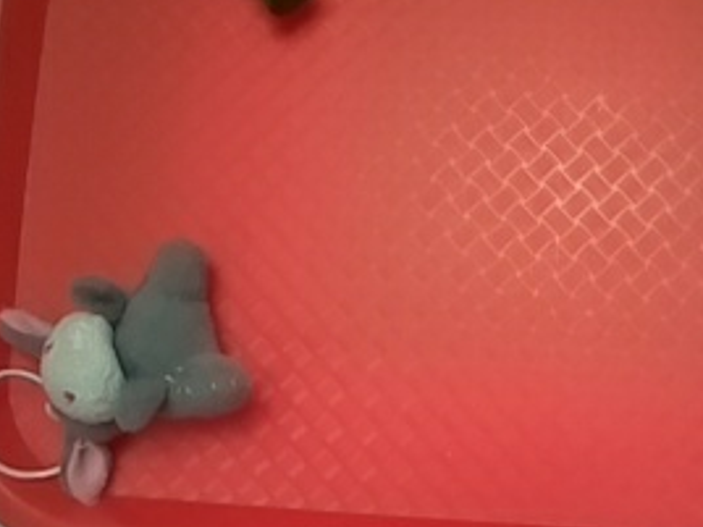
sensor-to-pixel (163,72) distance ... 312 mm
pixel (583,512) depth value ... 266 mm
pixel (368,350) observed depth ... 286 mm
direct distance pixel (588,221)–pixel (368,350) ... 84 mm
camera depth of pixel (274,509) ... 284 mm
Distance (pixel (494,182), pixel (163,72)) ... 119 mm
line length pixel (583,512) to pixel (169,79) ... 200 mm
